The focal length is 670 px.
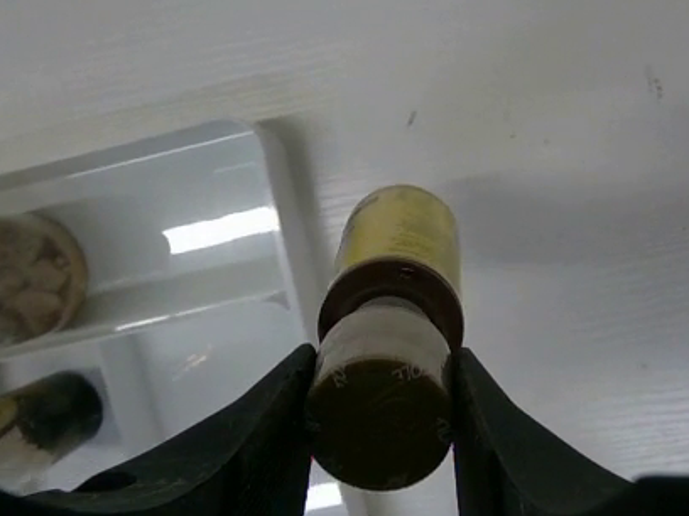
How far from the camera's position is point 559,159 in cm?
31.7

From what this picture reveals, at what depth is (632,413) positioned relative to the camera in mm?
322

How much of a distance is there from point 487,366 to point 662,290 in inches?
3.75

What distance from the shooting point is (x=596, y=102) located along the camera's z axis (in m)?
0.311

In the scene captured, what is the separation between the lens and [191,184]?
0.349 meters

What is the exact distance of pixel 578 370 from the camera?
0.325 m

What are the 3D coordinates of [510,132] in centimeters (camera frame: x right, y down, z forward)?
(8.2, -6.2, 32.0)

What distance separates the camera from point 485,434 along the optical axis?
9.2 cm

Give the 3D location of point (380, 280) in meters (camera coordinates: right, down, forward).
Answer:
(0.009, 0.006, 0.160)

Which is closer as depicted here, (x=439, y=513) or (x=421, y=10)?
(x=421, y=10)

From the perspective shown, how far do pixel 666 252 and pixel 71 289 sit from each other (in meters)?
0.298

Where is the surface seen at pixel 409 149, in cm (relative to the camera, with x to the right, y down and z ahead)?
(3.3, -5.4, 32.9)

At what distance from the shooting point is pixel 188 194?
0.349m

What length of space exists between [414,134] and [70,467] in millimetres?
261

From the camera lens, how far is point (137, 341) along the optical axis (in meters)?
0.362

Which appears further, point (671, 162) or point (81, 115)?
point (81, 115)

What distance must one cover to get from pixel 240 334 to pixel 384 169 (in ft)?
0.372

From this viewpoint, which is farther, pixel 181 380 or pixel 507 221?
pixel 181 380

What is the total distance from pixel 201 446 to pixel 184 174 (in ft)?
0.898

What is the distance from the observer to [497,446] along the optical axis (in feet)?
0.283
